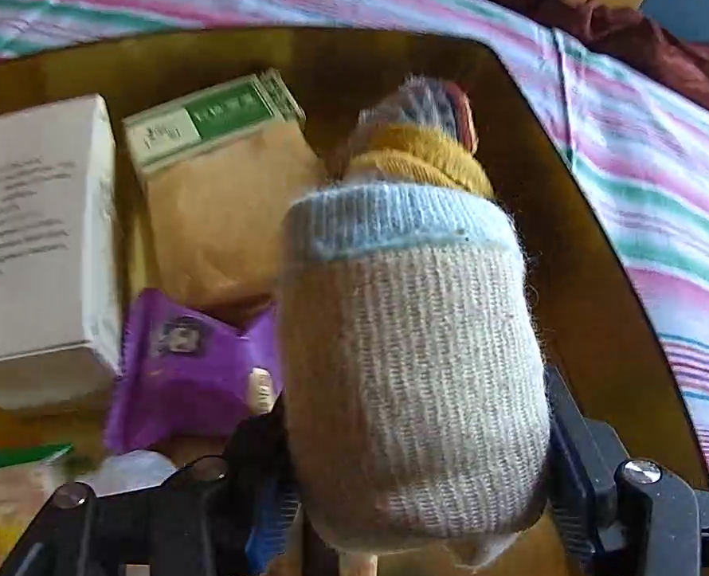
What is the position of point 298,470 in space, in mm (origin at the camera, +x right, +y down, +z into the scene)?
(-11, 35, 90)

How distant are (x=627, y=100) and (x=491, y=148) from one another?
189 millimetres

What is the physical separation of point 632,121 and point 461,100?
206mm

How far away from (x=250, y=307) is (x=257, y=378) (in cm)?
2.8

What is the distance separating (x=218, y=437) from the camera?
13.9 cm

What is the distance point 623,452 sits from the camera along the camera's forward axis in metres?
0.079

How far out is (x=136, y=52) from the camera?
17.6 centimetres

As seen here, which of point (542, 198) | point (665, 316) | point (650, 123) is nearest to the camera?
point (542, 198)

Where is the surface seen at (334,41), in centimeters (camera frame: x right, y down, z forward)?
(-1.1, -10.6, 19.5)

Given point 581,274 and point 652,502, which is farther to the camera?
point 581,274

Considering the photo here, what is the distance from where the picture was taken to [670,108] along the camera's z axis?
0.324 m

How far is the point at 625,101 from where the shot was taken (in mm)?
308

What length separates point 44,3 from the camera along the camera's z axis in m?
0.249

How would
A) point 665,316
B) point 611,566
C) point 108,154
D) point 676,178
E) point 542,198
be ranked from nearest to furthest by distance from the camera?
point 611,566 < point 108,154 < point 542,198 < point 665,316 < point 676,178

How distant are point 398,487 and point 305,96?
189 mm

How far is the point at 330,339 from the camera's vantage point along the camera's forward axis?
0.085 meters

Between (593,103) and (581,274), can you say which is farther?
(593,103)

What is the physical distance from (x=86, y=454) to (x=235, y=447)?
0.088 m

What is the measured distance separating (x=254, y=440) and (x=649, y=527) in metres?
0.073

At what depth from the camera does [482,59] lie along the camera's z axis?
0.204 m

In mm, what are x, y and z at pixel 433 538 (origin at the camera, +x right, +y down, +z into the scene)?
(13, 46, 80)

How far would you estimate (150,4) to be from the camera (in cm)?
26.1

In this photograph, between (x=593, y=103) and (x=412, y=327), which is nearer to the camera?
(x=412, y=327)
